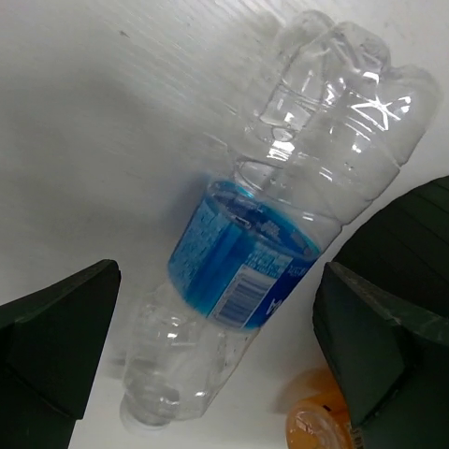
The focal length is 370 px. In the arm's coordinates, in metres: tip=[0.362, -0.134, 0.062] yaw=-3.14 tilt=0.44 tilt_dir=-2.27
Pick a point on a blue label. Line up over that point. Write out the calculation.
Blue label: pixel (239, 259)
Spot straight below the gripper: (218, 269)
Gap right in the picture ~ 0.008 m
Gap up in the picture ~ 0.005 m
Picture right, in the arm's axes = (cos(yaw), sin(yaw)) = (cos(-3.14), sin(-3.14)) = (-1.000, -0.002)
Picture up, in the arm's axes = (-sin(yaw), cos(yaw)) = (0.002, -1.000)
Move = gap right * picture right + gap up * picture up = 0.008 * (-1.000, -0.002) + 0.005 * (0.002, -1.000) = (-0.008, -0.005) m
Goal = tip + move = (0.362, -0.134) + (-0.008, -0.005) = (0.354, -0.139) m
Distance to move = sqrt((-0.008)**2 + (-0.005)**2) = 0.009 m
Already lined up (within 0.02 m)? 0.009 < 0.02, so yes
